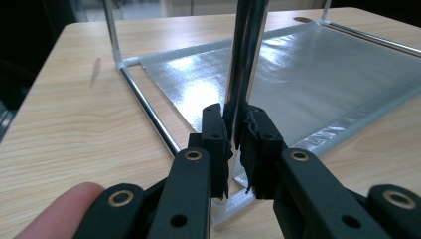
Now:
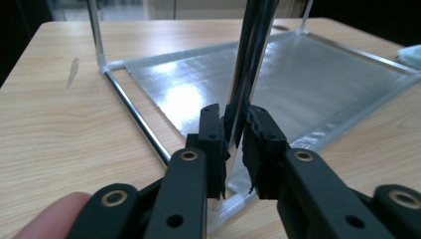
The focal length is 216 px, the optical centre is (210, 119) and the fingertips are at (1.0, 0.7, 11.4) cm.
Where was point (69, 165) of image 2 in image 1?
[93, 165]
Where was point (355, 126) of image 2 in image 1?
[379, 121]
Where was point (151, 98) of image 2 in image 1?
[166, 94]
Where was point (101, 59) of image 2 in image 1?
[117, 55]
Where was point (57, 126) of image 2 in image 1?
[81, 126]
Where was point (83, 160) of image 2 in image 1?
[107, 160]
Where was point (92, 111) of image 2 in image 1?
[114, 110]
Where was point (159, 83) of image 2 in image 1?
[172, 77]
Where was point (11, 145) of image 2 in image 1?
[40, 145]
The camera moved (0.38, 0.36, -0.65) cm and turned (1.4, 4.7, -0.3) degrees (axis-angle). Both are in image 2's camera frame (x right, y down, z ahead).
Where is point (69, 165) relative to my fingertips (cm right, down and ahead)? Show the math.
Same point in image 1: (93, 165)
Lens distortion: small
With the camera's turn undone = (93, 165) rotated by (-1.4, -4.7, 0.3) degrees = (68, 172)
Shift in y = 172 − 165 = 7 px, too small to triangulate
Depth by eye ≈ 18.0 cm
Right of the camera ≈ -11.9 cm
Down from the camera ≈ 3.9 cm
From the fingertips = (right, down, depth) − fingertips = (-11.9, 3.9, 18.0) − (1.0, 0.7, 11.4) = (-12.9, 3.2, 6.6) cm
Between the fingers? no
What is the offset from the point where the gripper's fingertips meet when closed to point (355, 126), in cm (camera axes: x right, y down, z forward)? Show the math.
Same point in image 1: (379, 121)
Lens distortion: small
With the camera's turn undone = (379, 121) rotated by (-1.4, -4.7, 0.3) degrees = (352, 127)
Shift in x = 352 − 355 = -3 px, too small to triangulate
Depth by eye ≈ 26.0 cm
Right of the camera ≈ 17.7 cm
Down from the camera ≈ 0.9 cm
From the fingertips = (right, down, depth) − fingertips = (17.7, 0.9, 26.0) − (1.0, 0.7, 11.4) = (16.7, 0.2, 14.6) cm
Between the fingers? no
